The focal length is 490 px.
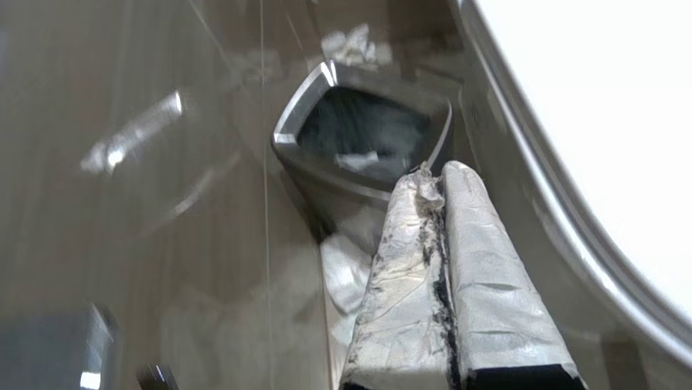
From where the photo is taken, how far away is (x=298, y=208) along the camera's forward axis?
0.821m

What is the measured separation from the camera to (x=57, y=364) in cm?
29.2

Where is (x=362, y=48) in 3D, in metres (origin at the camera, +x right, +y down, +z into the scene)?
(0.038, -0.314, 1.055)

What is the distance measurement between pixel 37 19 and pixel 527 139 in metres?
0.379

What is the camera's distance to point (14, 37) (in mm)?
306

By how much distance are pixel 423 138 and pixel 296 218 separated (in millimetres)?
249

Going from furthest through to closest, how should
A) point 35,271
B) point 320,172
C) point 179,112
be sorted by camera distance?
point 320,172 > point 179,112 > point 35,271

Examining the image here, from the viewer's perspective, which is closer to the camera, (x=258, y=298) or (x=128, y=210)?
(x=128, y=210)

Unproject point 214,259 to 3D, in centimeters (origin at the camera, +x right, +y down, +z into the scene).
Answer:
(-12.8, 6.3, 49.4)

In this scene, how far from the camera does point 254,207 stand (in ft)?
2.064

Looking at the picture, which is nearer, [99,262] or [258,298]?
[99,262]

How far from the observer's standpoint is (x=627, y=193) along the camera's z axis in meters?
0.374

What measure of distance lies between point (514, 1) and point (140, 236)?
40.4 centimetres

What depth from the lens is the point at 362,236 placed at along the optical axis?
2.694 ft

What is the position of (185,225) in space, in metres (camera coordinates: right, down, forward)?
(-0.142, 0.027, 0.452)

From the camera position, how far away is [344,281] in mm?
874

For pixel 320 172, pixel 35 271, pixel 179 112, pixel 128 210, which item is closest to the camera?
pixel 35 271

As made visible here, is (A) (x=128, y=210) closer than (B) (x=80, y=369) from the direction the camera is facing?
No

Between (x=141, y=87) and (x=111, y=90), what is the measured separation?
43mm

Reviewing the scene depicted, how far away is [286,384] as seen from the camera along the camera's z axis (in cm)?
62.2

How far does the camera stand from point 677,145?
390 millimetres

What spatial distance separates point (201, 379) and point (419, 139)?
0.431m

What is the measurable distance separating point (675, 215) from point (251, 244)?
17.43 inches
